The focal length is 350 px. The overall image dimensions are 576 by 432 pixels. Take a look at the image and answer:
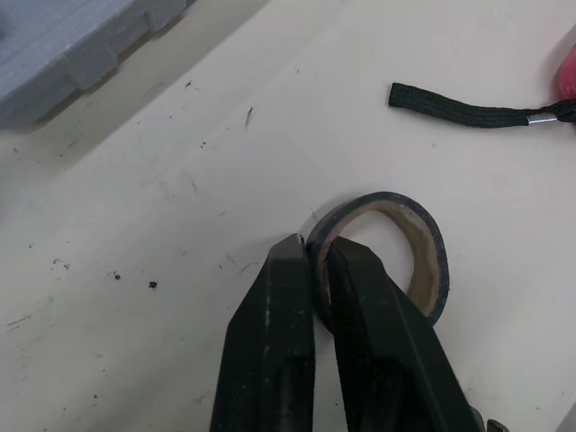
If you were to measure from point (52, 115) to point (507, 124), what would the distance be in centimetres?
14.2

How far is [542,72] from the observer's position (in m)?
0.12

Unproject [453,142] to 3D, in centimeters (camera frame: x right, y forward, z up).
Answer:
(5.4, 11.6, 2.5)

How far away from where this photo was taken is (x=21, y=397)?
90mm

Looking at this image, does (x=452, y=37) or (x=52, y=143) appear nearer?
(x=52, y=143)

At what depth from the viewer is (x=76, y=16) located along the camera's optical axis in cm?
8.1

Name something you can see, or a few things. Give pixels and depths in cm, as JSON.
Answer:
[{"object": "black tape roll", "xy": [420, 256], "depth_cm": 10.8}]

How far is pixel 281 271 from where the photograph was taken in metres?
0.08

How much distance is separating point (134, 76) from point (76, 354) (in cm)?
7.9

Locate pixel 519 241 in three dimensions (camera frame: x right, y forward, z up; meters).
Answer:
(0.077, 0.117, -0.008)

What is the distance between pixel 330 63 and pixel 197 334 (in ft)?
0.30

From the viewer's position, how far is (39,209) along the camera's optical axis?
9.5cm

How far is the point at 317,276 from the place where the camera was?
95 mm

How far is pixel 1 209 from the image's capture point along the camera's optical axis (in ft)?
0.31

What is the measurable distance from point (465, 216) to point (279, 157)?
0.06 m

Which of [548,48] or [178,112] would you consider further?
[548,48]

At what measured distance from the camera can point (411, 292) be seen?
0.11 meters
